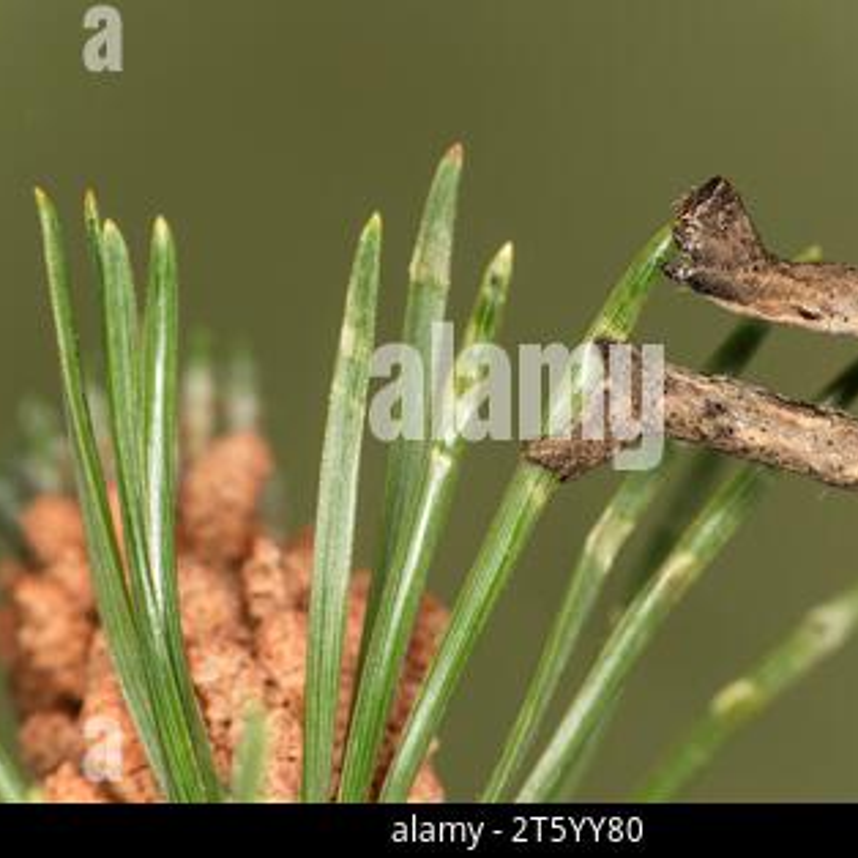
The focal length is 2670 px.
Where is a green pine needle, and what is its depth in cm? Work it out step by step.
Position in the image: (140, 482)
Opposite edges: (91, 198), (173, 799)
Size in pixels = √((173 − 91)² + (799 − 198)²) = 607 px
True size ≈ 3.0 cm
Distance from the camera = focal length × true size / size in pixels = 2670 × 3.0 / 607 = 13.2 cm
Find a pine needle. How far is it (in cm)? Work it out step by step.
Position in the image: (340, 517)
Opposite edges: (312, 796), (372, 217)
Size in pixels = √((372 − 312)² + (796 − 217)²) = 582 px
True size ≈ 2.9 cm
Distance from the camera = focal length × true size / size in pixels = 2670 × 2.9 / 582 = 13.3 cm
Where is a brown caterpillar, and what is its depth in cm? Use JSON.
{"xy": [821, 310], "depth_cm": 13.5}
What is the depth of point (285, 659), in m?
0.14
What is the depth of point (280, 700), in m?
0.14
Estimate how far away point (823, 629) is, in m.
0.14
